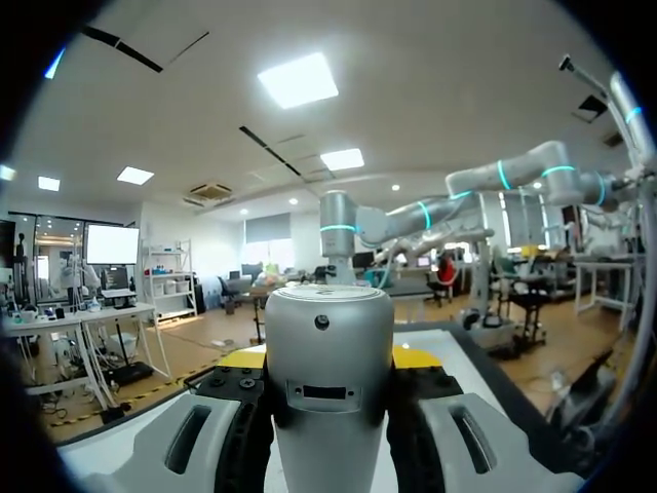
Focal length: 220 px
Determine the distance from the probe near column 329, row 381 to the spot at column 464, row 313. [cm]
Close to 259.1cm.
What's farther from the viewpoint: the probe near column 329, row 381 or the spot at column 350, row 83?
The spot at column 350, row 83 is farther.
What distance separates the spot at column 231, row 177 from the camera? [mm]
Roughly 3345mm.
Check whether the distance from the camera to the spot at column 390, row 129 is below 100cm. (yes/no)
no
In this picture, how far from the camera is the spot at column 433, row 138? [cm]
It's 254.4cm away.
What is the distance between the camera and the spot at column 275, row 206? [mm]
5075mm from the camera.
